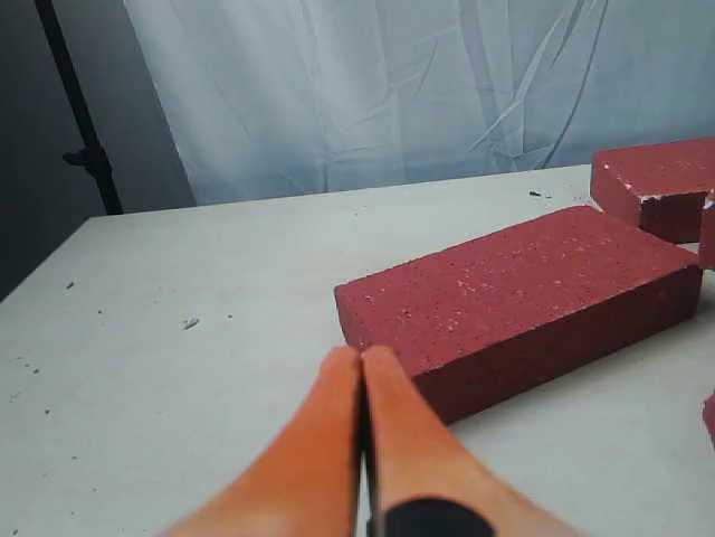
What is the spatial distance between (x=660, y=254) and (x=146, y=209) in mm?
655

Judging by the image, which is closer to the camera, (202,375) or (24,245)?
(202,375)

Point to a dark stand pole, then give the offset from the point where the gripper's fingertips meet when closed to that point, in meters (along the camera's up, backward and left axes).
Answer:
[78,106], offset (0.202, -0.571, 0.346)

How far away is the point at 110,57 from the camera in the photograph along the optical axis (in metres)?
0.69

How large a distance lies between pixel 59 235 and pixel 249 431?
23.67 inches

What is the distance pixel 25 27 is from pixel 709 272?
0.78 meters

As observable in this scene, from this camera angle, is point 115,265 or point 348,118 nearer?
point 115,265

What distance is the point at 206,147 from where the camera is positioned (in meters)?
0.73

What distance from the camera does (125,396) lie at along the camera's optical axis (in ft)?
1.35

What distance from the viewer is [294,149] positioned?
71.7cm

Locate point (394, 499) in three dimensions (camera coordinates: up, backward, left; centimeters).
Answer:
(-3.0, -6.5, -0.5)

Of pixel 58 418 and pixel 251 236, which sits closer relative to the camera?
pixel 58 418

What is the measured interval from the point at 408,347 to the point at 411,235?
0.783 feet

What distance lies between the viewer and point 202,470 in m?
0.34

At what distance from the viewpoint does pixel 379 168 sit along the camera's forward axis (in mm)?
722

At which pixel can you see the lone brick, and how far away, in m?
[525,295], 0.370 m

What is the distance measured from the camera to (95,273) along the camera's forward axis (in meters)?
0.59

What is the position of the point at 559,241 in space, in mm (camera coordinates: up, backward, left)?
(2, -425, -156)

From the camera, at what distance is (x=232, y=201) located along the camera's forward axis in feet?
2.49
